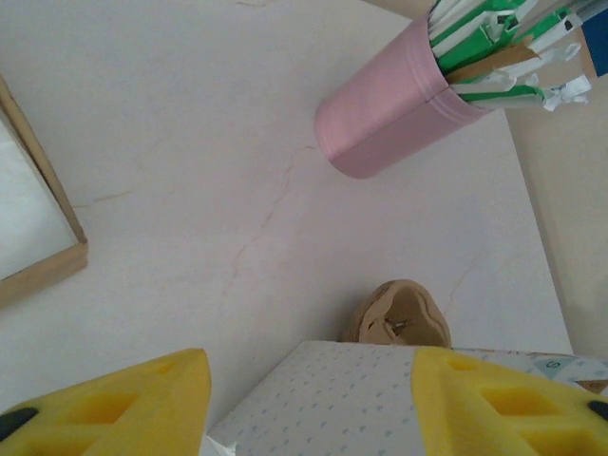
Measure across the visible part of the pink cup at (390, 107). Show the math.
Real size ≈ 9.5 cm
Opposite edges: (364, 67), (418, 150)
Size in the image = √((418 − 364)² + (150 − 67)²) = 99 px
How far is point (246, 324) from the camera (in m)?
0.316
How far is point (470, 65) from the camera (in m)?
0.270
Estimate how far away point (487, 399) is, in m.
0.070
